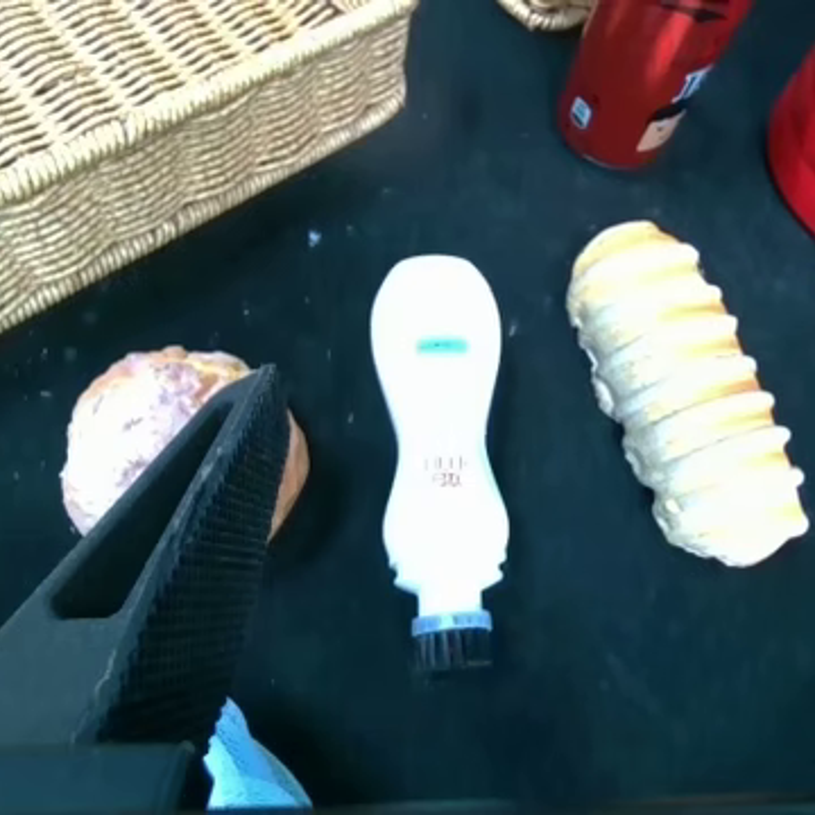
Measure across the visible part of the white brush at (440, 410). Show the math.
True size ≈ 14.7 cm
Endpoints: (431, 257), (457, 668)
Size in the image = √((457 − 431)² + (668 − 257)²) = 412 px
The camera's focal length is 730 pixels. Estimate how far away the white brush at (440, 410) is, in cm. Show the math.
Depth = focal length × true size / size in the image = 730 × 14.7 / 412 = 26.0 cm
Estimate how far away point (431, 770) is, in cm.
24.2
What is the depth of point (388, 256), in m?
0.310
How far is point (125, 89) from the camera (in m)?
0.236
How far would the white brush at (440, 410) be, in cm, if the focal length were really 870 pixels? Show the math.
Depth = focal length × true size / size in the image = 870 × 14.7 / 412 = 31.0 cm
